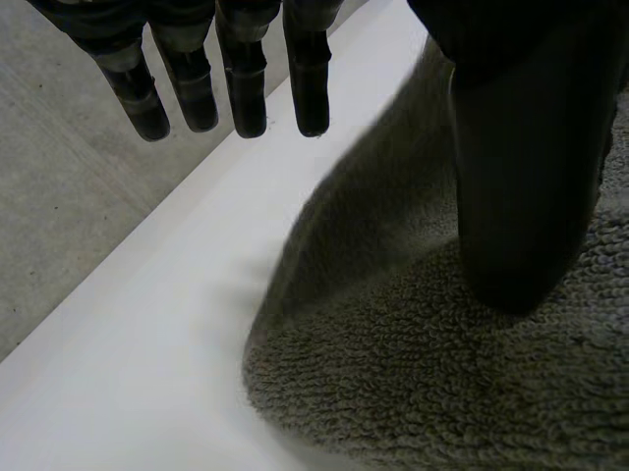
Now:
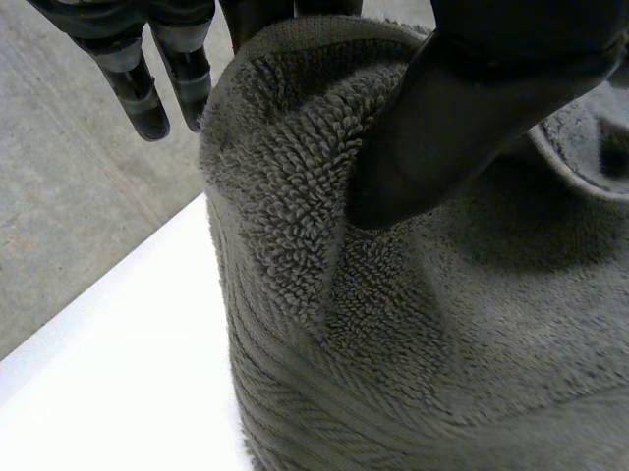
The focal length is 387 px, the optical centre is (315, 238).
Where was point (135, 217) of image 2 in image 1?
[117, 204]
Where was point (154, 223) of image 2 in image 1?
[142, 209]
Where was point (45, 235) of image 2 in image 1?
[7, 234]
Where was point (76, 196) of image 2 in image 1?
[40, 183]
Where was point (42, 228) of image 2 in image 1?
[2, 225]
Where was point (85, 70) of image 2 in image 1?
[31, 24]
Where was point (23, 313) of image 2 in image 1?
out of view
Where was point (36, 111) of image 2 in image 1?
out of view
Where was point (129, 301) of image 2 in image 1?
[117, 303]
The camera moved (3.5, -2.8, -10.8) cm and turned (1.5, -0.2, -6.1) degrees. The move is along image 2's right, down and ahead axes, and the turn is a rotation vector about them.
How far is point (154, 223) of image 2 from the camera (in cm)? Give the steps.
Same point in image 1: (142, 209)
Lens distortion: small
Without the rotation = (142, 209) rotated by (-1.5, 0.2, 6.1) degrees = (148, 201)
Parallax in y = 201 - 223 = -22 px
Pixels from centre = 201 - 238 = -37 px
Depth = (focal length × move down - pixels from centre × move ahead) / parallax = (387 × (-2.8) - (-37) × (-10.8)) / (-22) = (-1083.6 - 399.6) / (-22) = -1483.2 / (-22) = 67.4 cm
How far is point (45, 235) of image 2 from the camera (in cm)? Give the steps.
Same point in image 1: (7, 234)
Lens distortion: small
Without the rotation = (7, 234) rotated by (-1.5, 0.2, 6.1) degrees = (11, 212)
Parallax in x = 11 - 45 = -34 px
Pixels from centre = 11 - 315 = -304 px
Depth = (focal length × move right - pixels from centre × move ahead) / parallax = (387 × 3.5 - (-304) × (-10.8)) / (-34) = (1354.5 - 3283.2) / (-34) = -1928.7 / (-34) = 56.7 cm
